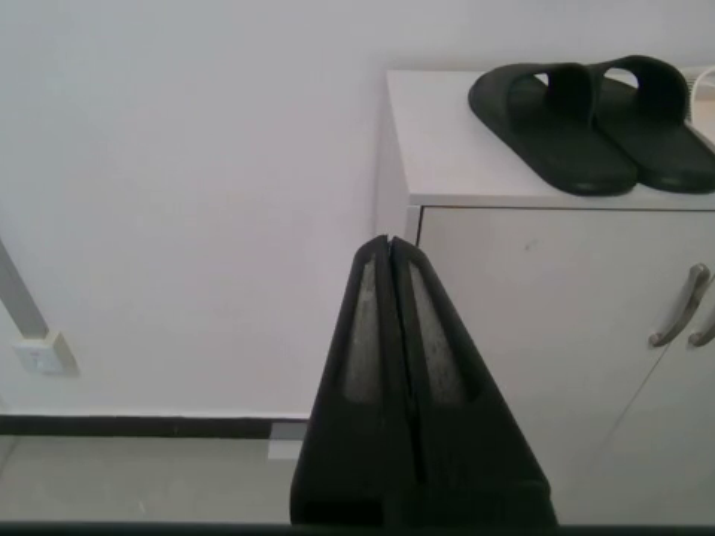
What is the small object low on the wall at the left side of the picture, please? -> A white wall socket
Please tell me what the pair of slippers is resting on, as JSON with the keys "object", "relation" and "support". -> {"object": "pair of slippers", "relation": "on", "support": "cabinet"}
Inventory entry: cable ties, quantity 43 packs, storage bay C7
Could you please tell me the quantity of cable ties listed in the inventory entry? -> 43 packs
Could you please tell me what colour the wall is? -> White
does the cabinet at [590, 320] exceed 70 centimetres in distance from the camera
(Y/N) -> N.
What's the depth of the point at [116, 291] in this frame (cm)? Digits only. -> 64.9
